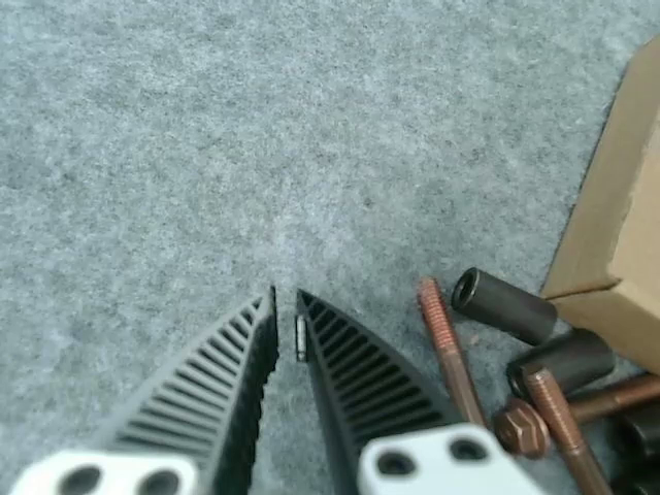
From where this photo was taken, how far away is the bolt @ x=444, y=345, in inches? Approximately 6.3 inches.
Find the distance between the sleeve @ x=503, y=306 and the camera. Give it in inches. The depth is 6.4 inches.
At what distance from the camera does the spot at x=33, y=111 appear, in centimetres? The spot at x=33, y=111 sits about 17.3 centimetres away.
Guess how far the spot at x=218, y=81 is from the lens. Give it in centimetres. Looks like 19.0 centimetres.
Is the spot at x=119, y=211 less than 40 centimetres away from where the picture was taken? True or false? True
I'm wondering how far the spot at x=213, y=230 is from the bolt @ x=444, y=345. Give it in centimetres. I'd say 9.2 centimetres.
